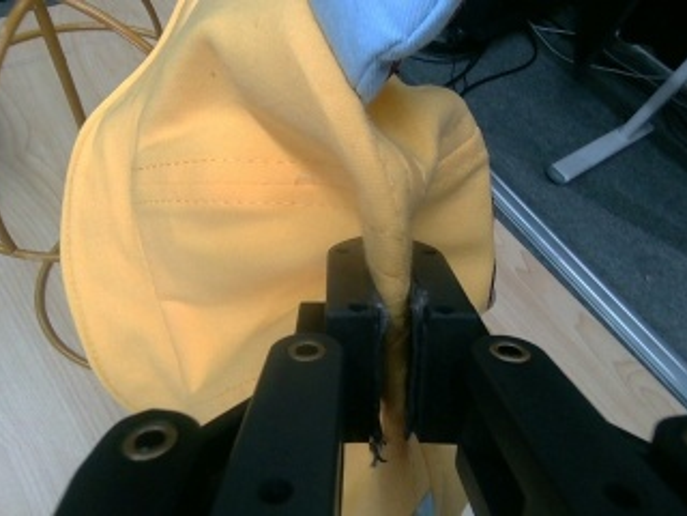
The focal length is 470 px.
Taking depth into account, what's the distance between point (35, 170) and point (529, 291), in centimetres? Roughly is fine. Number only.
49
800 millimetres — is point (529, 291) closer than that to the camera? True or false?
True.
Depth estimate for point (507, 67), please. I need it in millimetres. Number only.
1673
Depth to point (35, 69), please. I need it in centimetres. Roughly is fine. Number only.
49
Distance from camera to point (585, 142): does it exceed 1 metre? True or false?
True.
